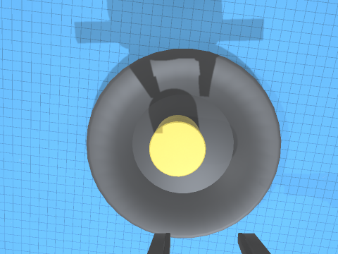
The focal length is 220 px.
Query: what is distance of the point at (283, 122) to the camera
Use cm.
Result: That's 19.7 cm.
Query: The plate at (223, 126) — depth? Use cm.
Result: Around 19.6 cm.
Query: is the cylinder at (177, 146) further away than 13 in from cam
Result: No.
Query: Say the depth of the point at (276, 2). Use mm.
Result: Approximately 181 mm.
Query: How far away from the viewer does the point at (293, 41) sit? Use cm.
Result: I'd say 18.6 cm.
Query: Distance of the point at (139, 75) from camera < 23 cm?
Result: Yes.
